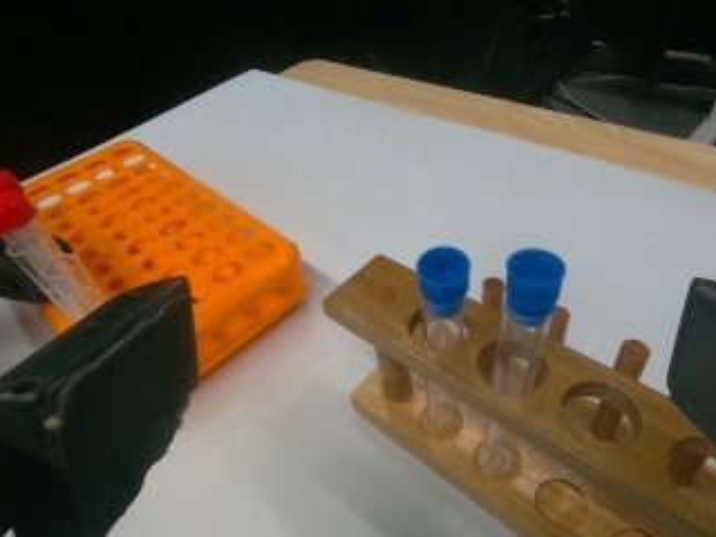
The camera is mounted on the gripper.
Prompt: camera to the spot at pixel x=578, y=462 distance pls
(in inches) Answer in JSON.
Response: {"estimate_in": 5.3}

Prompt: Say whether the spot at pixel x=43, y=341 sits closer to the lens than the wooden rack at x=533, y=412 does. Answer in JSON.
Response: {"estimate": false}

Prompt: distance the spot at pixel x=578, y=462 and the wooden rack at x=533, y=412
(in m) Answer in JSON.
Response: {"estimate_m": 0.018}

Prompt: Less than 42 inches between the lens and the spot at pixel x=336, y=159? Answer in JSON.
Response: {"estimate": true}

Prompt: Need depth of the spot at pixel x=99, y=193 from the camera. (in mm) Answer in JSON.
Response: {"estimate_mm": 364}

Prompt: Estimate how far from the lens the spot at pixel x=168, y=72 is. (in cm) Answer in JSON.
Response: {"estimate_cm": 120.1}

